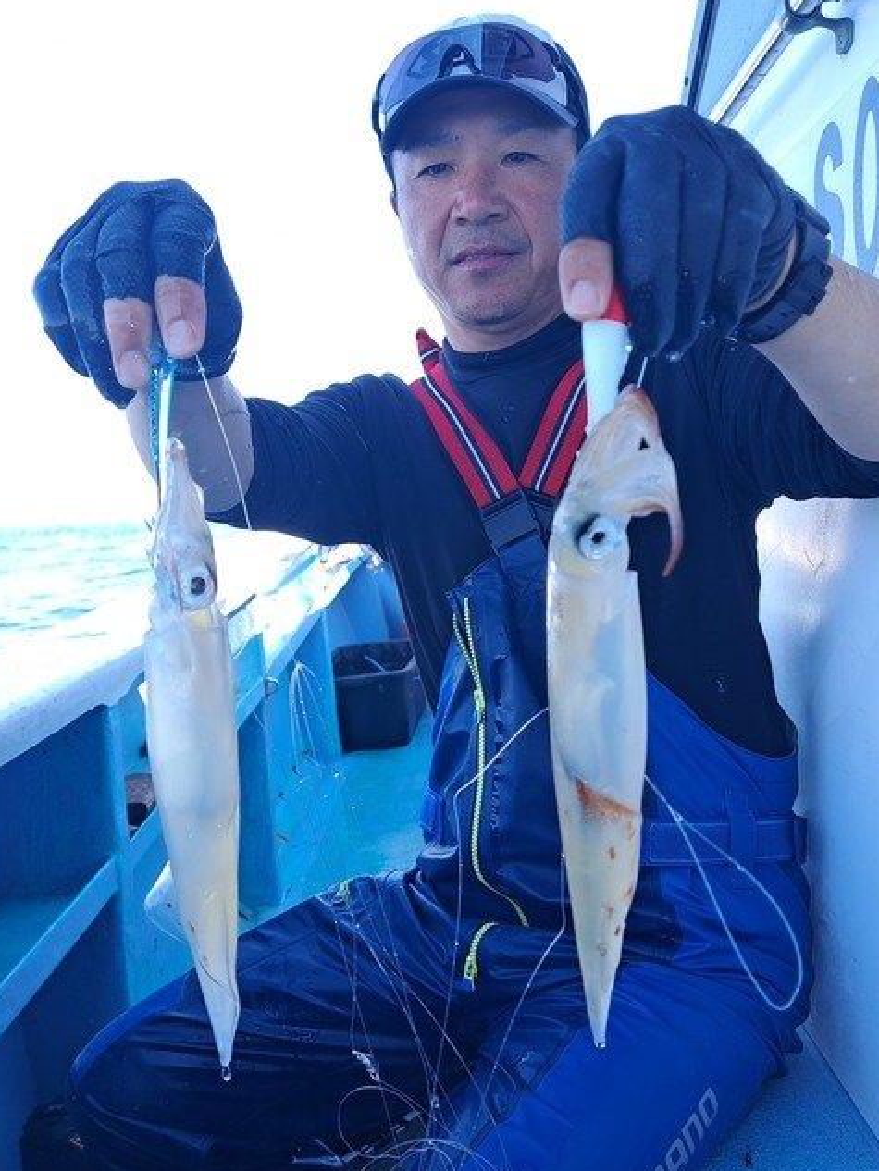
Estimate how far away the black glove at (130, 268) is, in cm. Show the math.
Endpoints: (123, 182), (187, 379)
Actual size ≈ 9.6 cm
Apparent size = √((187 − 123)² + (379 − 182)²) = 207 px
Focal length ≈ 1090 px
Distance = focal length × actual size / apparent size = 1090 × 9.6 / 207 = 50.6 cm
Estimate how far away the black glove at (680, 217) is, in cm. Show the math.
Endpoints: (562, 232), (828, 232)
Actual size ≈ 11.4 cm
Apparent size = 828 − 562 = 266 px
Distance = focal length × actual size / apparent size = 1090 × 11.4 / 266 = 46.7 cm
